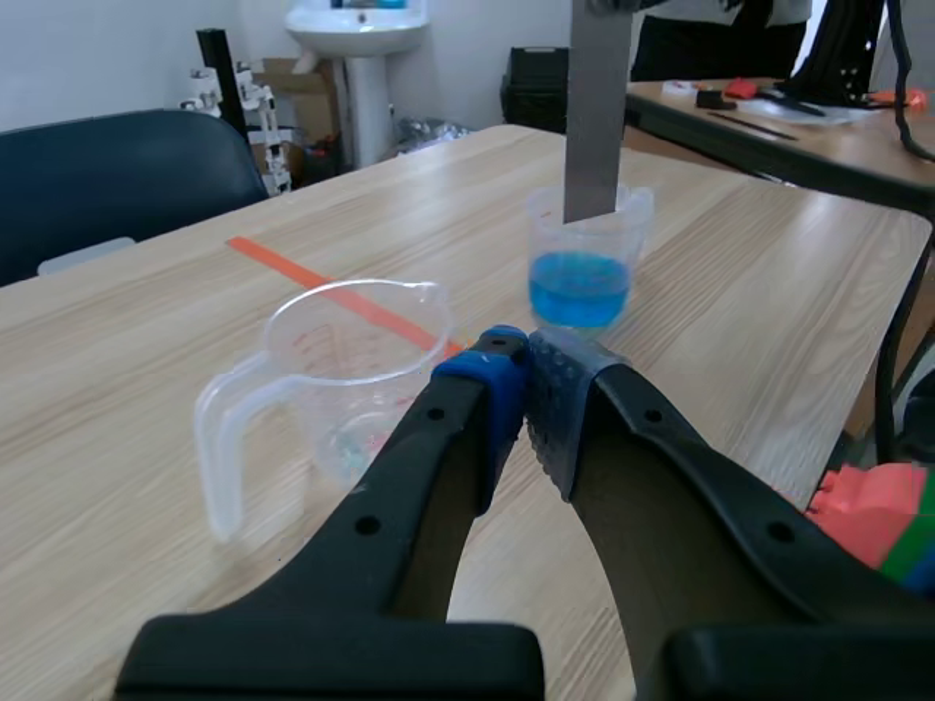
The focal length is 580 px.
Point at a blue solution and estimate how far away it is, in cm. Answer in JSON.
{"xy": [579, 288], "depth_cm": 41.7}
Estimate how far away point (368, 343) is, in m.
0.333
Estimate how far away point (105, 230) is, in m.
0.659
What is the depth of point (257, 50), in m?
2.360
